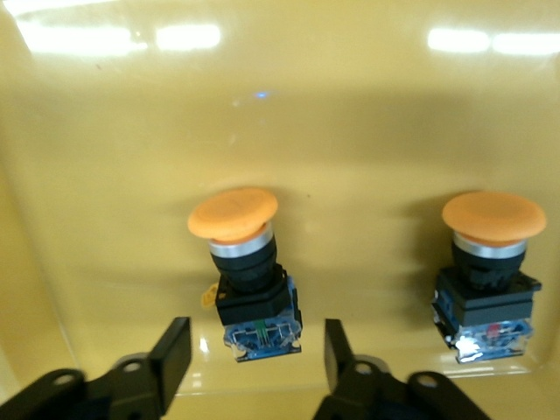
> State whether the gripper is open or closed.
It is open.
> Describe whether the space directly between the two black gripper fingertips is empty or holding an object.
The space directly between the fingertips is empty.
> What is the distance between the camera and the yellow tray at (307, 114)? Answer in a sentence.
Along the camera's viewing axis, the yellow tray at (307, 114) is 151 millimeters out.
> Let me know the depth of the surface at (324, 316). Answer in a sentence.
The surface at (324, 316) has a depth from the camera of 192 millimeters.
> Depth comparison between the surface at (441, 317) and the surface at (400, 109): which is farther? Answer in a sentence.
Depth comparison of the surface at (441, 317) and the surface at (400, 109): the farther is the surface at (441, 317).
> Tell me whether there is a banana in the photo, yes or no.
No, there is no banana in the photo.
